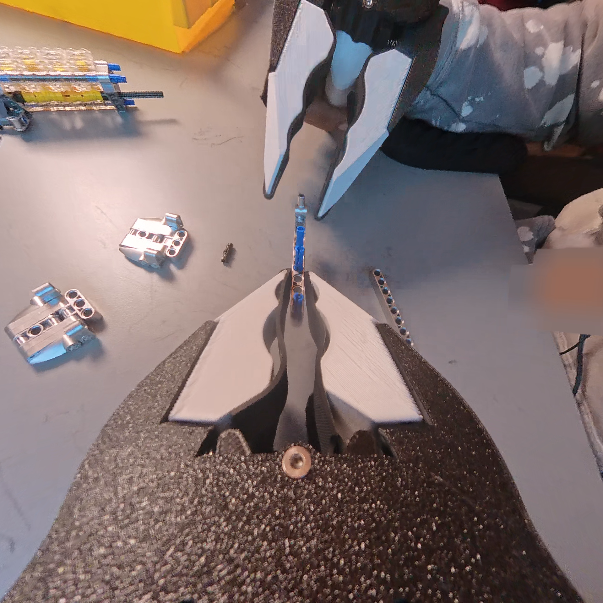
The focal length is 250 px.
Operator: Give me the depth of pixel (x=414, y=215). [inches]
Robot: It's roughly 9.3 in from the lens.
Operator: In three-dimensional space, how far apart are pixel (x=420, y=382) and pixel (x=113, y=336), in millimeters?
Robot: My estimate is 168 mm.
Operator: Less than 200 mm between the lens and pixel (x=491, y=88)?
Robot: No
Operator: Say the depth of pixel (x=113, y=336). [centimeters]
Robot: That's 15.3 cm.
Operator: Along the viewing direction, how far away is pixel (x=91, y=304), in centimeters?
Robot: 15.3 cm from the camera.
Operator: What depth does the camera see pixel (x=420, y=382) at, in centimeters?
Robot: Somewhere near 7.4 cm.
